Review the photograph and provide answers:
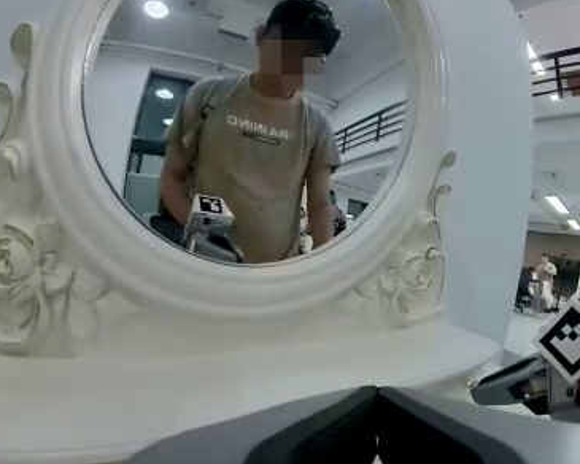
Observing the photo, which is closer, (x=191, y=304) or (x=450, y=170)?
(x=191, y=304)

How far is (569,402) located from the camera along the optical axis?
8.9 centimetres

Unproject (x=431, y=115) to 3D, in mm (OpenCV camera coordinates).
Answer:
(223, -211, 348)

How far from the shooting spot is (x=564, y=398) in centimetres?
9.5

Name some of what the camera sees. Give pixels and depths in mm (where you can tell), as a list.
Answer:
- oval mirror [251, 92]
- raised shelf [188, 386]: 201 mm

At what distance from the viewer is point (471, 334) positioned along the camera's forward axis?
1.040 ft

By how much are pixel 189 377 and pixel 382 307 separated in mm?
271

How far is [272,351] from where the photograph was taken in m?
0.276

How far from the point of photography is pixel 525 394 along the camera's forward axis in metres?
0.144

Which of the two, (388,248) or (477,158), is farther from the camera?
(477,158)

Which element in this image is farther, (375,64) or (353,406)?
(375,64)

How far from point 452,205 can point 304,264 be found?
32.3 centimetres

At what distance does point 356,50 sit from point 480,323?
16.242ft

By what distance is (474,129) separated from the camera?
1.356 ft

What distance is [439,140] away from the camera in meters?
0.343

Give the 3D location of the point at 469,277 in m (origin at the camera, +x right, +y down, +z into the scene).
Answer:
(0.403, 0.096, 0.435)

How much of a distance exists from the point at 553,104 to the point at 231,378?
3.571 m

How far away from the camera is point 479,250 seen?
0.446m
